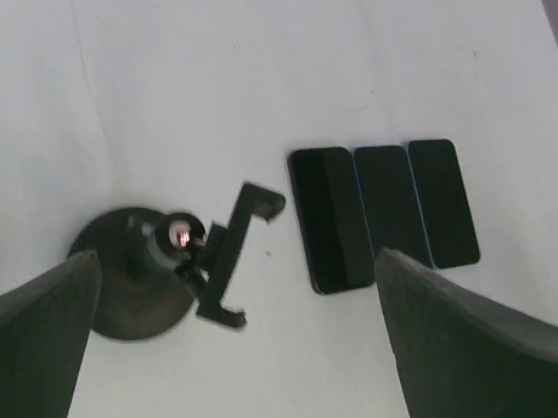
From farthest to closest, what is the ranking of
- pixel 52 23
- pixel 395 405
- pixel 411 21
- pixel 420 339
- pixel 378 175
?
pixel 411 21 → pixel 378 175 → pixel 395 405 → pixel 52 23 → pixel 420 339

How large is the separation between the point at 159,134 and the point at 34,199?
0.124 metres

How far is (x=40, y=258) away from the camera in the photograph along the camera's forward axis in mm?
369

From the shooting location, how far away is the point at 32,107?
15.46 inches

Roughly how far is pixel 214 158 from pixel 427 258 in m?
0.249

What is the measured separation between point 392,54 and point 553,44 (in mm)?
303

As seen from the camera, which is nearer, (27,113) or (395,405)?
(27,113)

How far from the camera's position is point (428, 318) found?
11.2cm

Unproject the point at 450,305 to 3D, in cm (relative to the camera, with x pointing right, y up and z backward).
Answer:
(3.5, -2.0, -10.1)

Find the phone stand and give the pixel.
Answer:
(141,288)

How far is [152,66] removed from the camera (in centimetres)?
44.8

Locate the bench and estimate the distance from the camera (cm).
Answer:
(214, 21), 48.9 cm

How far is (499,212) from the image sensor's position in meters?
0.585

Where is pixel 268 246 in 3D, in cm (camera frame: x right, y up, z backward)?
(-1.1, -3.5, -45.3)

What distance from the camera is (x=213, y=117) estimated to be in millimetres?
462

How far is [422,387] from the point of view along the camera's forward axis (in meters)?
0.117

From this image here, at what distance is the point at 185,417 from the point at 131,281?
0.120 meters

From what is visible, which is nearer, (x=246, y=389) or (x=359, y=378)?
(x=246, y=389)

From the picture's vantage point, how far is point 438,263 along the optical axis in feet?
1.716
